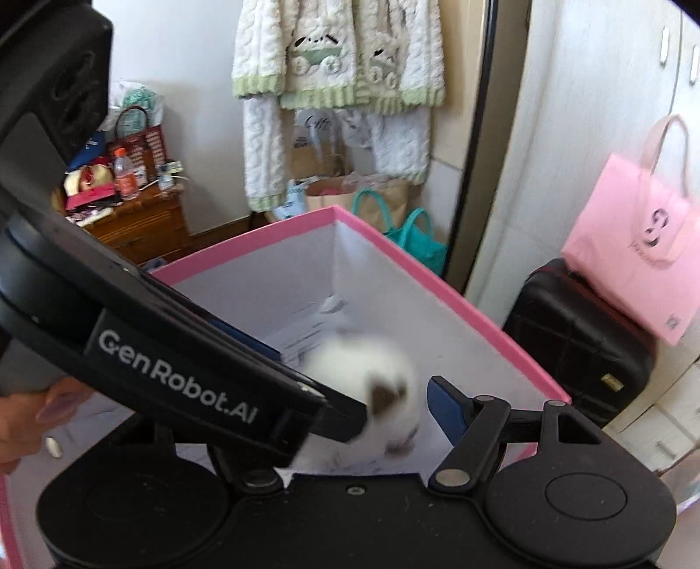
quick check: the surface at (279, 226) or the surface at (550, 186) closer to cam? Tell me briefly.
Answer:
Going with the surface at (279, 226).
Which is farther from the spot the photo was taken from, the surface at (302, 197) or the surface at (575, 226)? Answer in a sentence.
Answer:
It would be the surface at (302, 197).
Please identify which of the surface at (231, 440) and the surface at (179, 133) is nearest the camera. Tell me briefly.
Answer:
The surface at (231, 440), I think.
